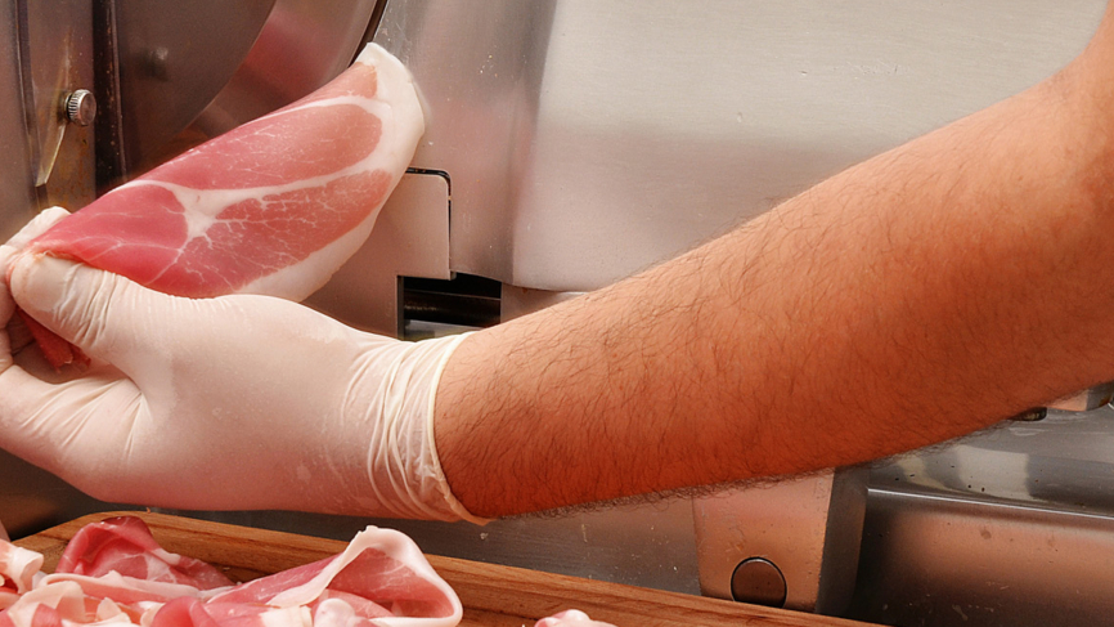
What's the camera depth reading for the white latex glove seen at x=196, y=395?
It's about 58.1 centimetres away.
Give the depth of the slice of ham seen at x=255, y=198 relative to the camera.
Maybe 63.2 centimetres.
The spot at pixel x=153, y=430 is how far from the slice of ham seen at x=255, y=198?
It comes to 9.3 centimetres.
